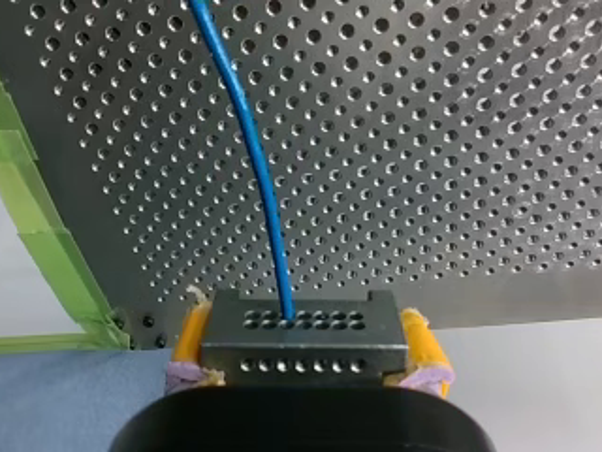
Q: Identify the one closer to the camera: the spot at pixel (x=578, y=274) or the spot at pixel (x=427, y=21).
A: spot at pixel (x=427, y=21)
Q: What's the distance from my viewpoint to the spot at pixel (x=170, y=204) (centimeters)? Leave out the unit.
A: 43.5
Q: Need depth of the spot at pixel (x=194, y=183) from the camera. Measure in centimeters. Leave out the unit.
A: 41.7
Q: Not the pixel distance, the real one: how far is the spot at pixel (x=427, y=21) from the spot at pixel (x=384, y=236) (centimeters)? Leave out the unit.
A: 16.5
